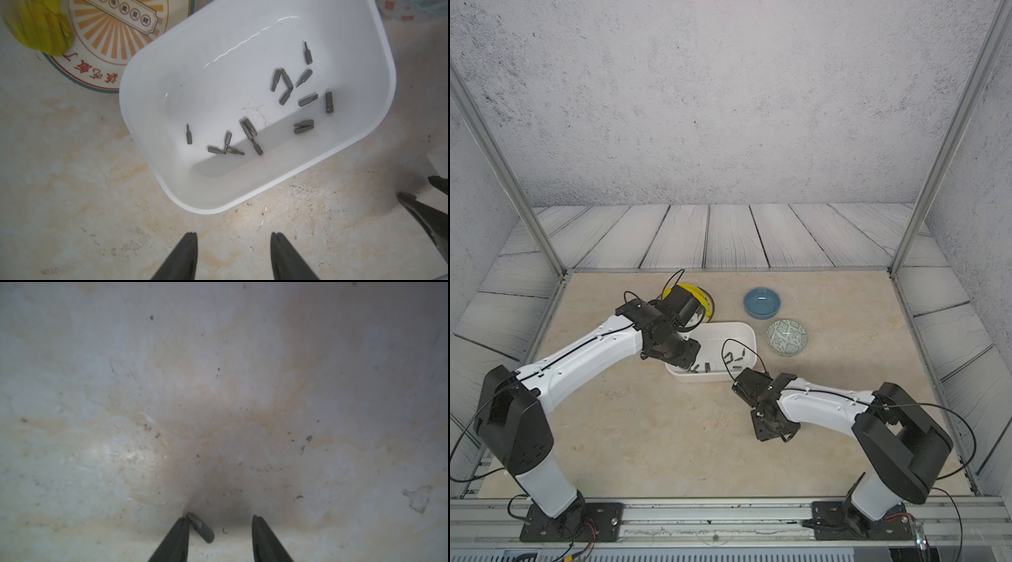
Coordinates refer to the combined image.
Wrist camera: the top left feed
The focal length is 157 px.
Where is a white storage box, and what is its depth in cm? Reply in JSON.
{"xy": [206, 85], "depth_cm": 20.1}
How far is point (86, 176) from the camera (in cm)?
22.6
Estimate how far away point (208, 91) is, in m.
0.202
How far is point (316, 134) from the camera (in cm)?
19.4
